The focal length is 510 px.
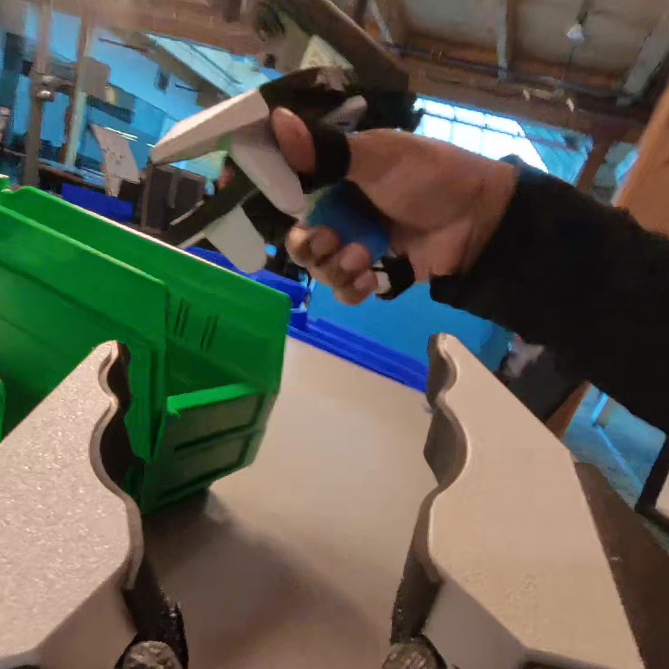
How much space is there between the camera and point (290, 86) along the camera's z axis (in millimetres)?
262

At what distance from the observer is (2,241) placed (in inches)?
9.33

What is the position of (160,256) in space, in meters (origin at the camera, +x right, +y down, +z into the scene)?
(-0.114, -0.047, 0.321)

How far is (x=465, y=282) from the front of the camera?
33.1 cm

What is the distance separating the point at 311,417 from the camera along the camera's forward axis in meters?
0.490

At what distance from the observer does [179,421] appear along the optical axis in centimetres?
21.8

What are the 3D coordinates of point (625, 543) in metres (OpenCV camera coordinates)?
(0.042, 0.031, 0.076)

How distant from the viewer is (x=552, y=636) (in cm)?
6.2

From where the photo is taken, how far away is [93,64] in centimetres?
504.8

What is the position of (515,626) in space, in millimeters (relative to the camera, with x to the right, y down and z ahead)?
(22, 37, 62)

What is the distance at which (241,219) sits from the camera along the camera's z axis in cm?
35.5

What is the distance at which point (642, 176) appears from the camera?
168.7 centimetres
